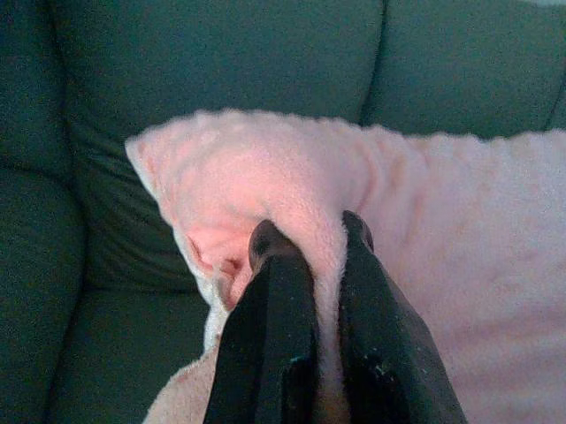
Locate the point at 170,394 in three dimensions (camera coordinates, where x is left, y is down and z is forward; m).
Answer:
(0.027, 0.043, 0.084)

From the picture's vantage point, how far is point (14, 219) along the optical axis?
1.362 feet

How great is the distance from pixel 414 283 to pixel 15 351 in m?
0.395

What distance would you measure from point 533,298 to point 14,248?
0.464 metres

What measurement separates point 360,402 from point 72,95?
581 millimetres

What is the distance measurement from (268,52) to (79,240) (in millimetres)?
371

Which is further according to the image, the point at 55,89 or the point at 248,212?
the point at 55,89

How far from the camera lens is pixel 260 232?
0.083 m

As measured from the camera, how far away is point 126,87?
1.623ft

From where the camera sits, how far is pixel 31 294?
1.232 feet

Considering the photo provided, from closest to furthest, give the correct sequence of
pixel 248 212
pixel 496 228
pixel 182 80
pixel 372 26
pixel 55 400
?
pixel 248 212
pixel 496 228
pixel 55 400
pixel 182 80
pixel 372 26

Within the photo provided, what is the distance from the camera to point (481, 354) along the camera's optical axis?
9.1 centimetres

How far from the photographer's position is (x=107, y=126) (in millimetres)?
518

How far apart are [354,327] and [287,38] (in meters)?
0.550

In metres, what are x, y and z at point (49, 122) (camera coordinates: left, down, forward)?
(0.336, -0.128, 0.510)

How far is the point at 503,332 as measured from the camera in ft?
0.312

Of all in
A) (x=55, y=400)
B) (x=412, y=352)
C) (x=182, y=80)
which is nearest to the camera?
(x=412, y=352)

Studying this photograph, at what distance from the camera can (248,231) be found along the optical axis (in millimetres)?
102

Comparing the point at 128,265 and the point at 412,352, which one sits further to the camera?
the point at 128,265

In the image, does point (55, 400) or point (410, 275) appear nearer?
point (410, 275)

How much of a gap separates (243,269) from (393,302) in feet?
0.172

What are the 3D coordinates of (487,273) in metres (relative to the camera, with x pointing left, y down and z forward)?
(-0.061, 0.018, 0.108)

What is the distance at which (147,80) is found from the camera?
1.614 ft
